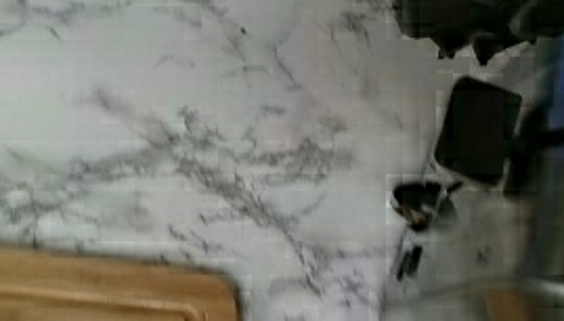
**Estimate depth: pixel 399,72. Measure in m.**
approx. 0.403 m

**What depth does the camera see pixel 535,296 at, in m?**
approx. 0.199 m

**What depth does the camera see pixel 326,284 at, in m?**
approx. 0.359 m

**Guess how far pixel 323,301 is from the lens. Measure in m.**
approx. 0.356 m

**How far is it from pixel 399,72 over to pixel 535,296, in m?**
approx. 0.227 m

